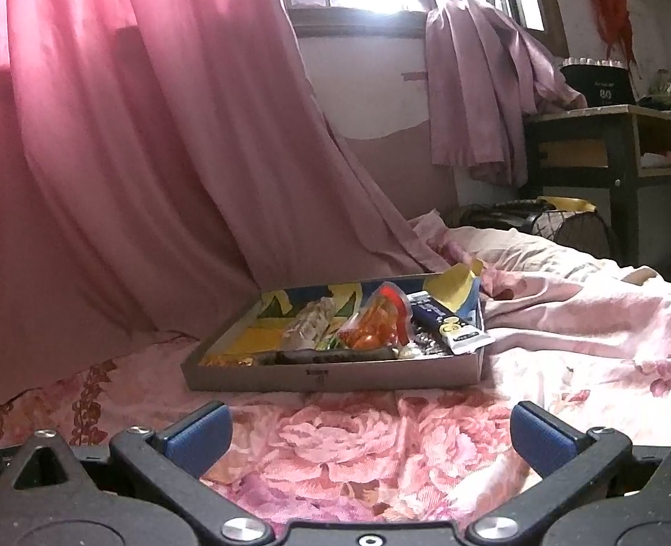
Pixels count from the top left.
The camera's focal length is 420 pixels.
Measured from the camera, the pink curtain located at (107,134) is 65 cm away.
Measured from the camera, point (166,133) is 72 cm away.
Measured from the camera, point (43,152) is 57 cm away.
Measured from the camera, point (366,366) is 42 cm away.
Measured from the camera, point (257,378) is 47 cm away.
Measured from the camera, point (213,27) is 70 cm away.
